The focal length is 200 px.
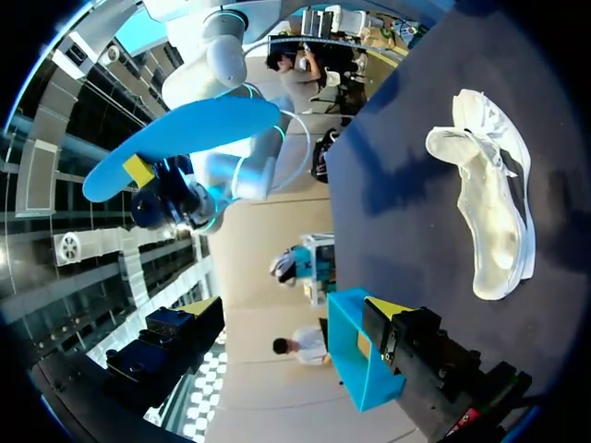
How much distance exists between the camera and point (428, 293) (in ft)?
1.139

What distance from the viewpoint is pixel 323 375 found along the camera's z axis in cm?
174.5

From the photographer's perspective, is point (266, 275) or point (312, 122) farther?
point (266, 275)

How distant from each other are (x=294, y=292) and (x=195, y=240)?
16.356ft

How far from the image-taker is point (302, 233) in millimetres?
2428

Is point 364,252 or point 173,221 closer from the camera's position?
point 173,221

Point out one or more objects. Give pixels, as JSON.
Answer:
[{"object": "shoe", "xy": [495, 216]}]

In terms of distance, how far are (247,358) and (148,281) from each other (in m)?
4.023

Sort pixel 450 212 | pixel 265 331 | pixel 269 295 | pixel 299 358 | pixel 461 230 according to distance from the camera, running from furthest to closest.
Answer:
1. pixel 269 295
2. pixel 265 331
3. pixel 299 358
4. pixel 450 212
5. pixel 461 230

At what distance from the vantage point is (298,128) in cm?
209.5

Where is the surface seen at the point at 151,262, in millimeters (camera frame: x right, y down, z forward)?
(-4065, 1043, 4457)

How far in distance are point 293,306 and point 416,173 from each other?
8.562 feet

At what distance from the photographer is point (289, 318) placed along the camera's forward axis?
2486 mm

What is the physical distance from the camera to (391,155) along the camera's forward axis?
450 mm

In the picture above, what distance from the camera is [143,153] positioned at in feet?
0.511

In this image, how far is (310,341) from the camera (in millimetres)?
1933

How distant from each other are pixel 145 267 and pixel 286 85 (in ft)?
17.604

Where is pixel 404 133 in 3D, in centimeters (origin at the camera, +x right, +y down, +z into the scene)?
(26.7, -22.4, 37.7)
